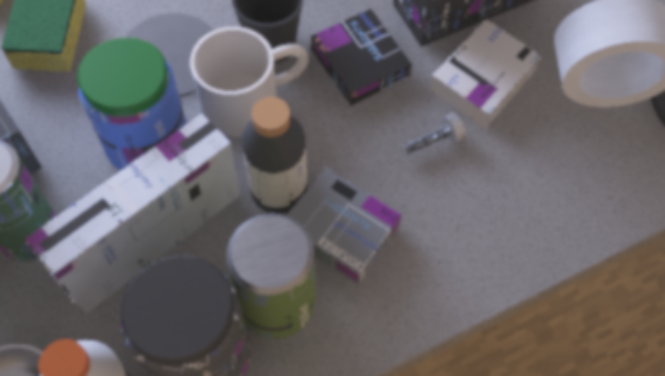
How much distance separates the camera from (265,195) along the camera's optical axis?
80.3 centimetres

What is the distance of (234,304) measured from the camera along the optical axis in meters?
0.667

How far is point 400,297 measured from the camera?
2.622ft

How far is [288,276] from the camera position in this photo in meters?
0.679

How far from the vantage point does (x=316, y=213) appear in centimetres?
80.3

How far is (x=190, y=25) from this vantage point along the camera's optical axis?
922 millimetres

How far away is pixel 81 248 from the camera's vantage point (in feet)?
2.330

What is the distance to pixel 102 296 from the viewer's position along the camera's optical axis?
790mm

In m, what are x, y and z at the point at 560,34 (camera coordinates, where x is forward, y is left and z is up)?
(0.764, -0.203, 0.136)

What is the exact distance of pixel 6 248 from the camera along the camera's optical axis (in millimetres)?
785
